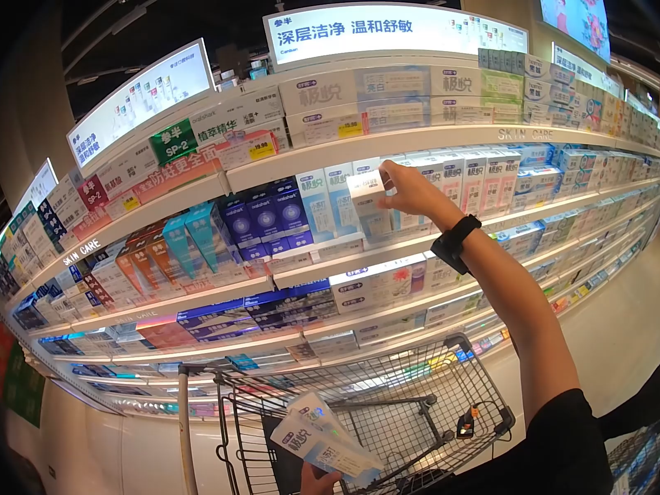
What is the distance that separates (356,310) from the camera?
680 mm

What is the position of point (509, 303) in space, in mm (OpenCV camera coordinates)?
(215, 66, 244)

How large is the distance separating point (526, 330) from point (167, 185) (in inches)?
22.41

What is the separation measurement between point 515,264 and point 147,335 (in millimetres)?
931

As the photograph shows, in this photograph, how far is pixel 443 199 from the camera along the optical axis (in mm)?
323

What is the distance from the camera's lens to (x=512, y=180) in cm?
48.6

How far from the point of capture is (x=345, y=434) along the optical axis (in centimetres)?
33.5

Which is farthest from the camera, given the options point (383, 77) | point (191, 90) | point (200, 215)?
point (191, 90)

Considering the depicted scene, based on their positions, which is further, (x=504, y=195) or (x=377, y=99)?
(x=504, y=195)

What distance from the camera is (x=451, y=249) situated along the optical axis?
1.038 ft

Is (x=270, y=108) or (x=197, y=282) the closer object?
(x=270, y=108)

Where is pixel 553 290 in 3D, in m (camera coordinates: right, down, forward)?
(1.198, 0.220, 0.953)

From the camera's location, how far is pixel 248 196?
509 millimetres

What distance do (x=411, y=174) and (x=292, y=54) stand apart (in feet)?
1.837

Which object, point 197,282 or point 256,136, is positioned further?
point 197,282

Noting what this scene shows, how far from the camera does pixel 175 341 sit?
65.2 centimetres

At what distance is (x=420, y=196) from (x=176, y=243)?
1.511ft

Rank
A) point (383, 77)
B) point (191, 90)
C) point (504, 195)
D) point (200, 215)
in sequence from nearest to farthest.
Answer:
point (383, 77)
point (200, 215)
point (504, 195)
point (191, 90)

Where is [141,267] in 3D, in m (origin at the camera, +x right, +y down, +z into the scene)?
(-0.439, 0.042, 0.471)

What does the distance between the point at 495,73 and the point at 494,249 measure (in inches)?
13.61

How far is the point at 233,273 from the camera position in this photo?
0.525m

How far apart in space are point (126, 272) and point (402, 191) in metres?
0.626

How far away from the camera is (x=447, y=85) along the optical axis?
32.9 centimetres
